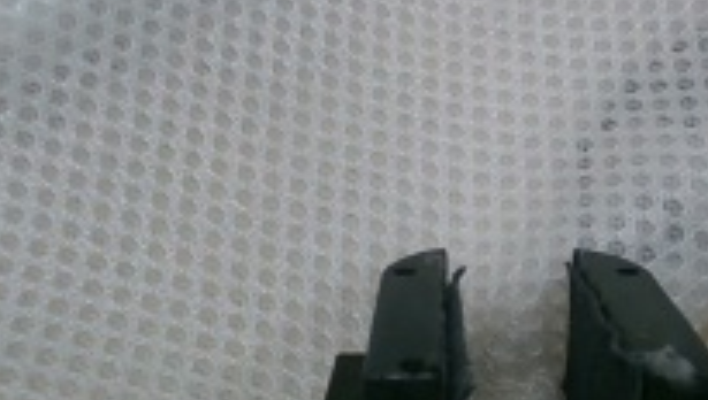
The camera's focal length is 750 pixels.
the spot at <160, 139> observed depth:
13.8 centimetres
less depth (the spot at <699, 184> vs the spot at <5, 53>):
the spot at <699, 184>
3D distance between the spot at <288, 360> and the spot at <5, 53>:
8.6 centimetres
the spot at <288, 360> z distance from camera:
9.9 centimetres
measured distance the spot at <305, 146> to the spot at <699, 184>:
6.7 centimetres
